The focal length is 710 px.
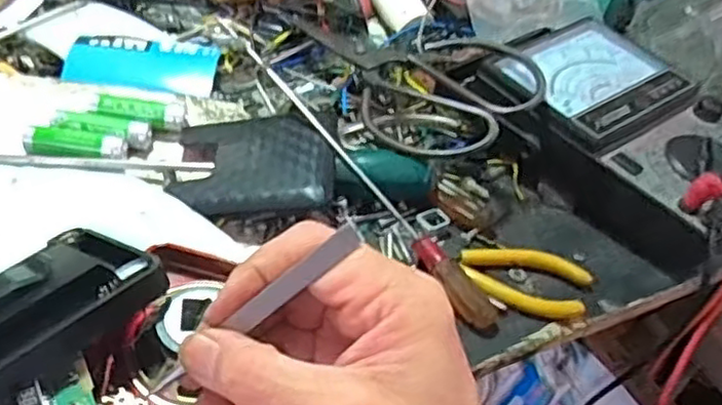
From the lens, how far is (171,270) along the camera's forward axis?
14.06 inches

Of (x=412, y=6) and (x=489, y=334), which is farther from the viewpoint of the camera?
(x=412, y=6)

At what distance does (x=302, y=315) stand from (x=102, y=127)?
22.7cm

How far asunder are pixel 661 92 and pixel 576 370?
0.603 ft

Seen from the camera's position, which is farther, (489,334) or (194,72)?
(194,72)

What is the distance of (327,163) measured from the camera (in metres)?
0.410

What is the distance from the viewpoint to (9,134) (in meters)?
0.421

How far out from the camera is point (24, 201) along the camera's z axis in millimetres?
391

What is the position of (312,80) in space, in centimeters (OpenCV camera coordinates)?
(-3.7, -8.8, 51.6)

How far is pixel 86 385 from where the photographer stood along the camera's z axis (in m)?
0.287

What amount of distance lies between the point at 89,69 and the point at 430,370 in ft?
1.147

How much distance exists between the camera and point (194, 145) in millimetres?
439

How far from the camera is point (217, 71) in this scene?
19.95 inches

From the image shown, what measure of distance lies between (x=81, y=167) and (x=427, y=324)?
26.0 cm

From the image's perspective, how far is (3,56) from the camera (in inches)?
19.12

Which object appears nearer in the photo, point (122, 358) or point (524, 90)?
point (122, 358)

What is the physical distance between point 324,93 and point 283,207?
13.5cm

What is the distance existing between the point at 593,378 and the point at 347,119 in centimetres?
23.4

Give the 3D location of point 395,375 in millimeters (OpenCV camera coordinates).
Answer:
(11, 58, 240)

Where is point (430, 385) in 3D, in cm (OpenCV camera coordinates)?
(2.2, 6.1, 24.1)

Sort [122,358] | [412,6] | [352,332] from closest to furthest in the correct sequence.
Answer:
[352,332] < [122,358] < [412,6]

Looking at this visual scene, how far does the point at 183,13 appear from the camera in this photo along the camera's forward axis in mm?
554

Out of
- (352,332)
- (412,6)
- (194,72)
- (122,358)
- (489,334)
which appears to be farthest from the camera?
(412,6)
